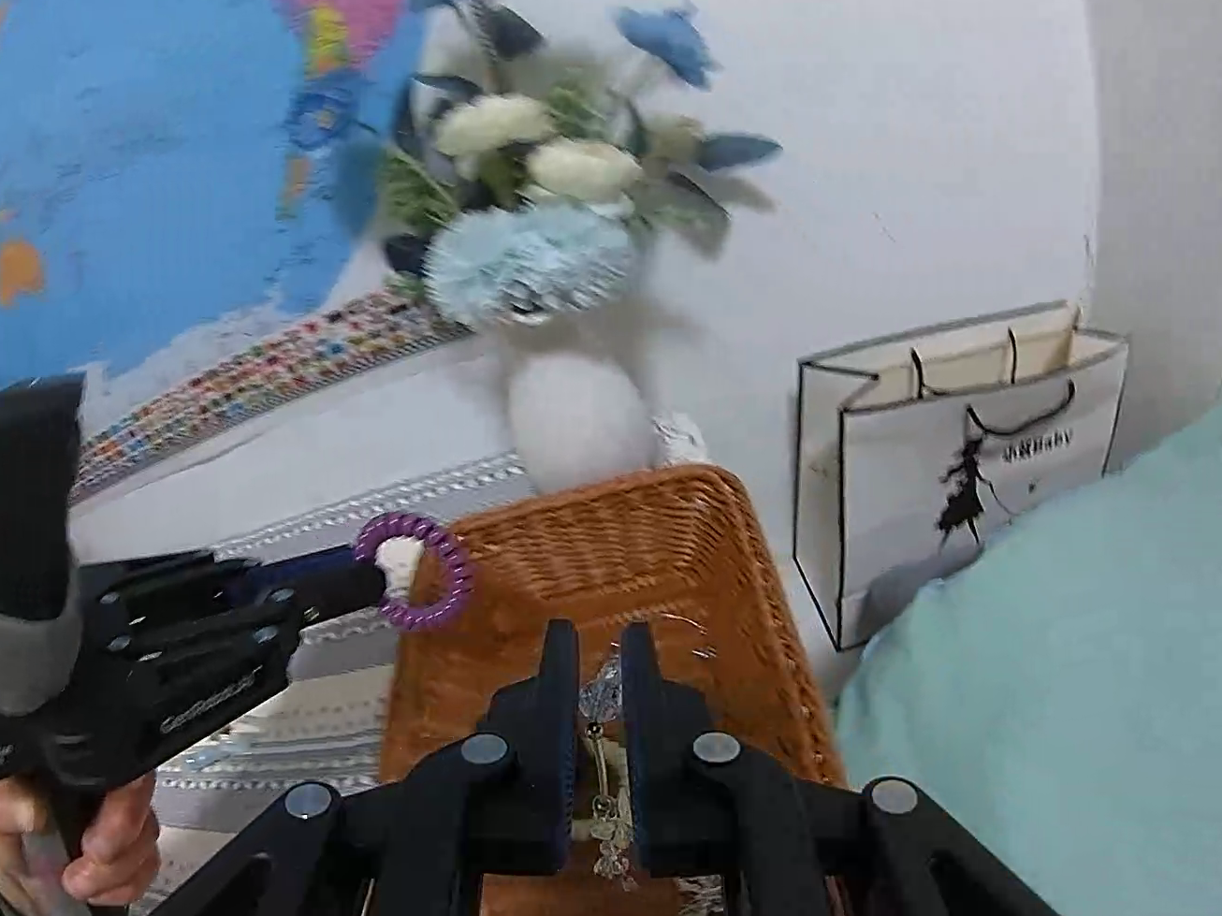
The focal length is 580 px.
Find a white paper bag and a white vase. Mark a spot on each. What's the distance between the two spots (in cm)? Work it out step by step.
White paper bag: at (928, 436), depth ~ 39.3 cm
White vase: at (580, 419), depth ~ 35.2 cm
Offset across the image ~ 26.6 cm
Depth offset = 39.3 - 35.2 = 4.1 cm
Distance = sqrt(offset across the image**2 + depth offset**2) = sqrt(26.6**2 + 4.1**2) = 26.9 cm
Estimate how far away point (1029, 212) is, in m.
0.384
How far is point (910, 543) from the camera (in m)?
0.464
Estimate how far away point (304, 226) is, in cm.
35.1
